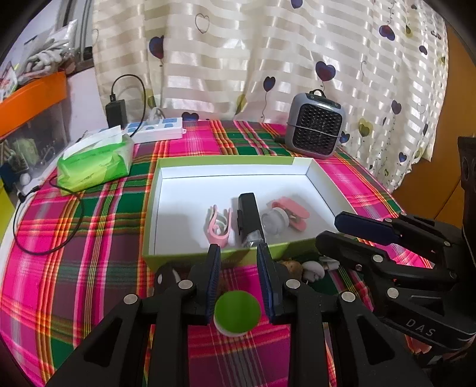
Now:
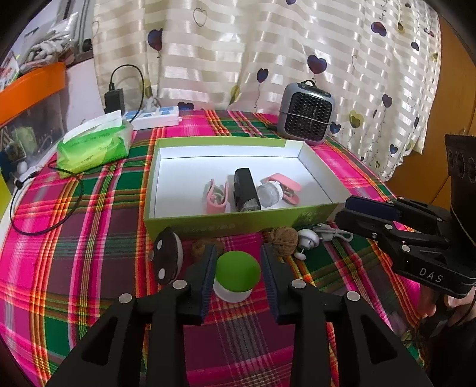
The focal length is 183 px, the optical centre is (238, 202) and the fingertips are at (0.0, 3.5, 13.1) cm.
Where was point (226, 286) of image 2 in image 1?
[226, 327]
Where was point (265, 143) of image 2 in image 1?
[272, 162]
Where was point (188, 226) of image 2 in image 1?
[188, 262]
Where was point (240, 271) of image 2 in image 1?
[240, 310]
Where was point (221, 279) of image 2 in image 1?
[221, 318]
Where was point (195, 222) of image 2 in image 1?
[196, 258]
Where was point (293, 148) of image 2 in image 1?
[301, 165]
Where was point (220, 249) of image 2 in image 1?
[221, 285]
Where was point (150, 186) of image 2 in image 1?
[149, 215]
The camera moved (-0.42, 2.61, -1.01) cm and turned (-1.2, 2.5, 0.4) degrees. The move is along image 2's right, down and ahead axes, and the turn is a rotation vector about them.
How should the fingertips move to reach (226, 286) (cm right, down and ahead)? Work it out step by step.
In image 1: (226, 327)
Lens distortion: too large to triangulate
Depth ≈ 11.5 cm
Right of the camera ≈ -0.8 cm
Down from the camera ≈ 5.7 cm
From the fingertips = (right, down, depth) − fingertips = (-0.8, 5.7, 11.5) − (0.0, 3.5, 13.1) = (-0.8, 2.2, -1.6) cm
Between the fingers? maybe
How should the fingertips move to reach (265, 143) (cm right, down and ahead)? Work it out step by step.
In image 1: (272, 162)
Lens distortion: too large to triangulate
Depth ≈ 28.2 cm
Right of the camera ≈ 4.4 cm
Down from the camera ≈ -9.3 cm
From the fingertips = (right, down, depth) − fingertips = (4.4, -9.3, 28.2) − (0.0, 3.5, 13.1) = (4.4, -12.8, 15.1) cm
Between the fingers? no
